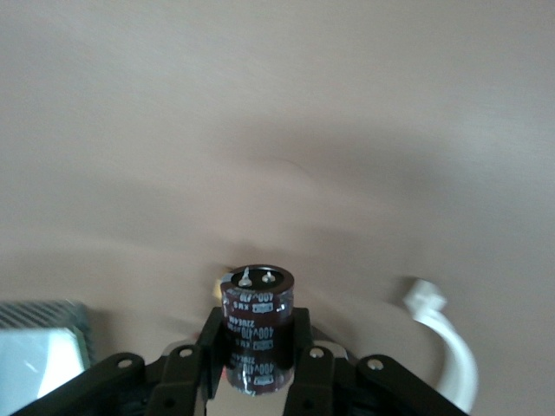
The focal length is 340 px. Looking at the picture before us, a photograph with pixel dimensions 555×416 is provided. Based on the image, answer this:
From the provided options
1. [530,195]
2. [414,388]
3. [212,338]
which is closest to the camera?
[414,388]

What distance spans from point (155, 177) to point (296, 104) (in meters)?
0.116

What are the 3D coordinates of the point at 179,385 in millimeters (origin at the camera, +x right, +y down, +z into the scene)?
(-29, 50, 97)

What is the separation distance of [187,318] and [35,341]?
4.30 inches

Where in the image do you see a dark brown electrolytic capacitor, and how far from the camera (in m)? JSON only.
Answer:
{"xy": [256, 300], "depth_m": 0.131}

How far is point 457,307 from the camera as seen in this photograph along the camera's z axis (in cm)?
28.6

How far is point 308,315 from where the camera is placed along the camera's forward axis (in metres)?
0.152

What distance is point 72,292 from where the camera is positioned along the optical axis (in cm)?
27.7

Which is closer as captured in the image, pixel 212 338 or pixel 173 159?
pixel 212 338

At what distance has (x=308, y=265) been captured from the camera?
0.273 meters

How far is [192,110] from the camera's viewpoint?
236 mm

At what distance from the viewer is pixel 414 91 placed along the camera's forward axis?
0.767 ft

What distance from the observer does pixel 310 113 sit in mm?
238

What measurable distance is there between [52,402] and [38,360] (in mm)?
206

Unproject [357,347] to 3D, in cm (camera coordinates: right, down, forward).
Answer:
(6.9, 12.1, 29.7)

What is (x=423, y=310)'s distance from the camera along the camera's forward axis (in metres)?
0.257

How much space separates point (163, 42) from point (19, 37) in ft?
0.309

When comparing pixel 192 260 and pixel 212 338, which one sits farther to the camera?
pixel 192 260
